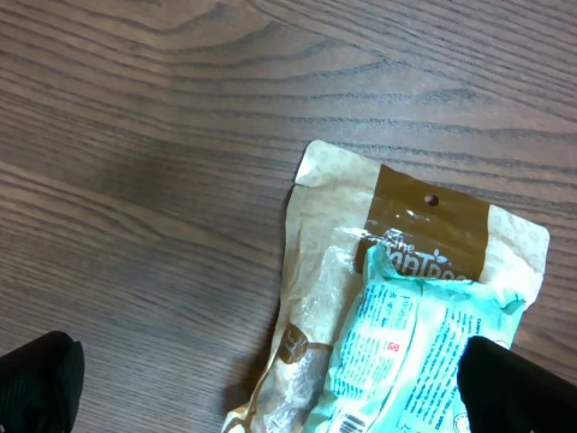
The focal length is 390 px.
side offset the packet seen at x=452, y=238 (millimetres) ... right 103
